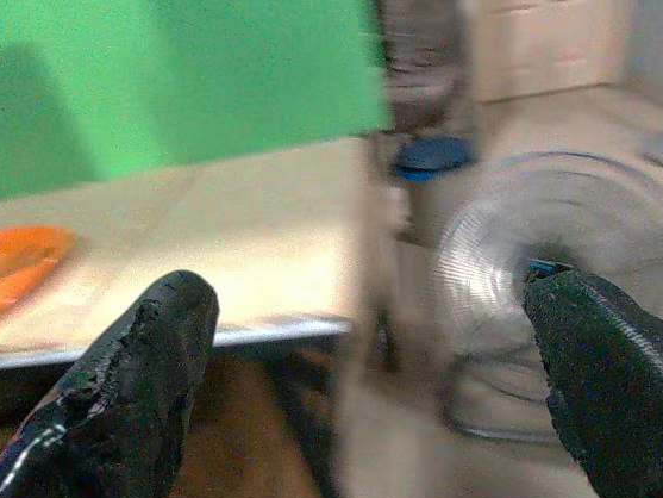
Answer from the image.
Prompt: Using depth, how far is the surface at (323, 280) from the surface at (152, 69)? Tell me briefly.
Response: 40.6 centimetres or so.

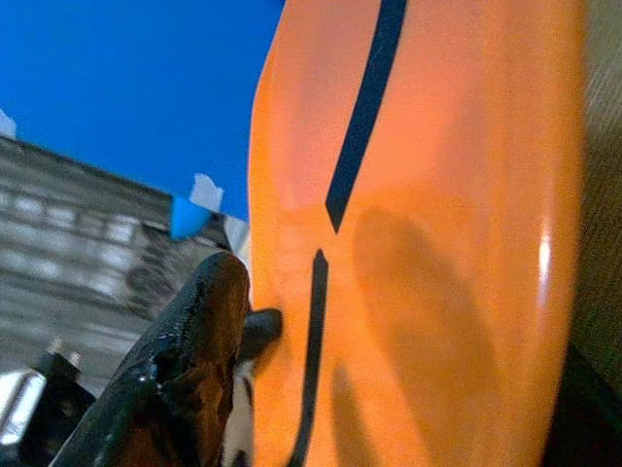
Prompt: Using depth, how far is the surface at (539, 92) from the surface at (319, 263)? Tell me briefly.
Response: 10.6 centimetres or so.

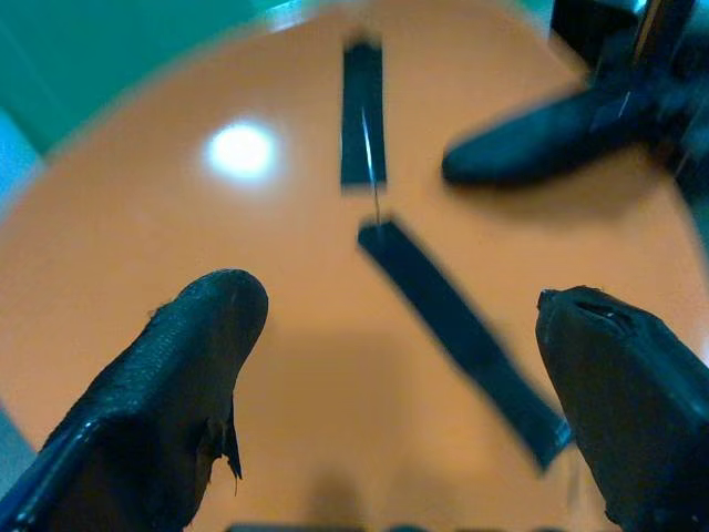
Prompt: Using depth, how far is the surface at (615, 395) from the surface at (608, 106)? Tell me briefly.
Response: 12.1 centimetres or so.

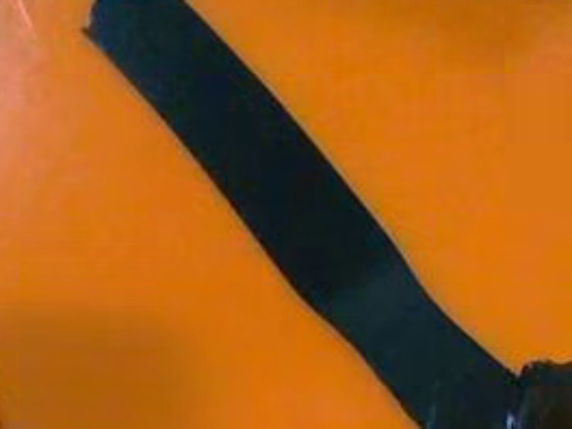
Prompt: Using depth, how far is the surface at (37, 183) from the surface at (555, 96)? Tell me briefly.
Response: 8.3 centimetres or so.

